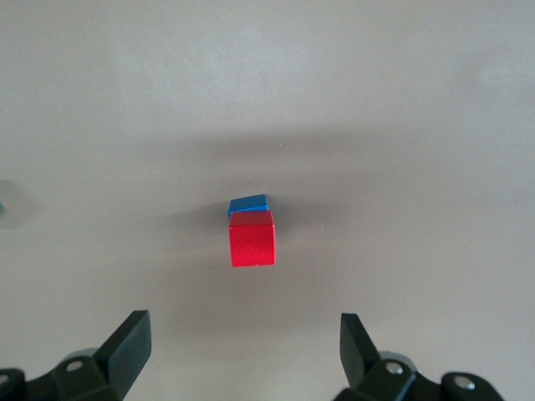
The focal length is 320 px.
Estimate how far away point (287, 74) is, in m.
0.394
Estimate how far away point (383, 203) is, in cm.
45.2
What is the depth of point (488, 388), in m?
0.093
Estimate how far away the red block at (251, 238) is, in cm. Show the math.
True span ≈ 6.2 cm
Endpoints: (251, 212), (253, 266)
Span in pixels = √((253 - 251)² + (266 - 212)²) = 54 px
Distance from the camera = focal length · true span / span in pixels = 320 · 6.2 / 54 = 36.7 cm
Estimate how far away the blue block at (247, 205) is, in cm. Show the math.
True span ≈ 5.0 cm
Endpoints: (228, 209), (268, 201)
Span in pixels = √((268 - 228)² + (209 - 201)²) = 41 px
Distance from the camera = focal length · true span / span in pixels = 320 · 5.0 / 41 = 39.0 cm
